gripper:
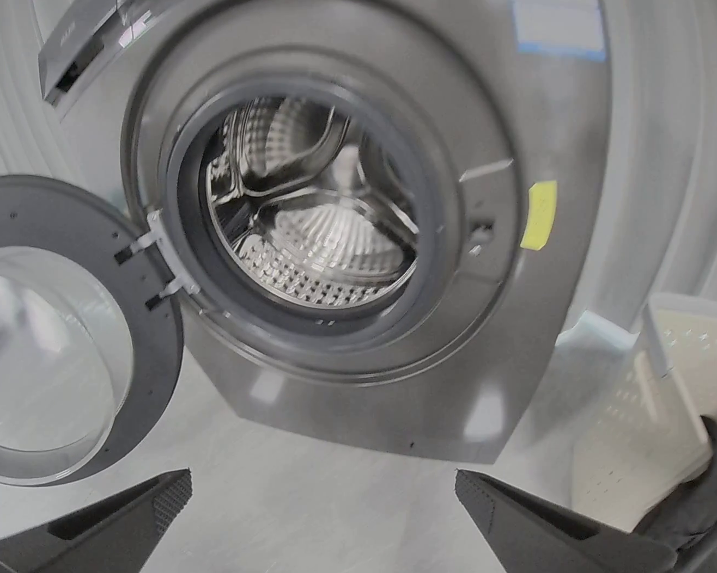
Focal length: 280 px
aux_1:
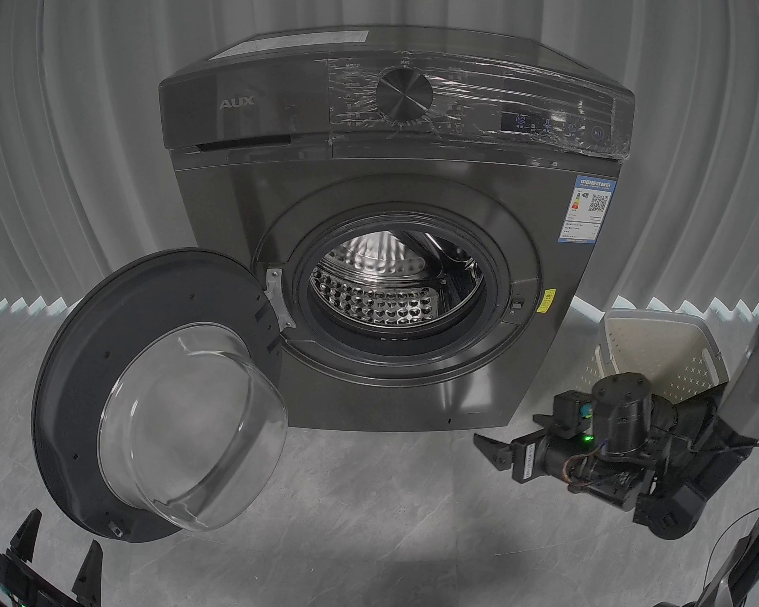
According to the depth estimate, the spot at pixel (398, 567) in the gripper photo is 13.3 inches from the camera.
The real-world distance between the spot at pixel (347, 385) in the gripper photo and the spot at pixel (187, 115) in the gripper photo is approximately 15.7 inches.
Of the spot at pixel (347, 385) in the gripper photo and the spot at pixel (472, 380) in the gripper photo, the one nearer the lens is the spot at pixel (472, 380) in the gripper photo.
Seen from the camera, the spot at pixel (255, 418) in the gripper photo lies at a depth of 23.2 inches.
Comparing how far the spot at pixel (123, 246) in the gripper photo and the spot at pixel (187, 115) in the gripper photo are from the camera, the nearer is the spot at pixel (187, 115) in the gripper photo.
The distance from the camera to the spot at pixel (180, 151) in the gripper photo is 10.1 inches.
